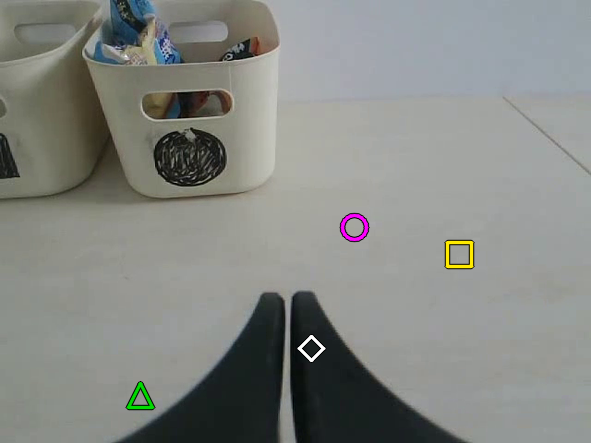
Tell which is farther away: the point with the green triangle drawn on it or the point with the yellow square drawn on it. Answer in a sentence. Of the point with the green triangle drawn on it and the point with the yellow square drawn on it, the one sitting further away is the point with the yellow square drawn on it.
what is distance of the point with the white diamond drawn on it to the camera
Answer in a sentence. The distance from the camera to the point with the white diamond drawn on it is 8.7 centimetres.
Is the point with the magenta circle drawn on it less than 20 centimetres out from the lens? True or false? false
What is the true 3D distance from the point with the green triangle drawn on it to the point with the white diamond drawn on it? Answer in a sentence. The 3D distance between the point with the green triangle drawn on it and the point with the white diamond drawn on it comes to 24.6 centimetres.
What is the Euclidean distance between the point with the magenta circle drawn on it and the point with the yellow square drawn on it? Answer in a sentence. The straight-line distance between the point with the magenta circle drawn on it and the point with the yellow square drawn on it is 9.5 centimetres.
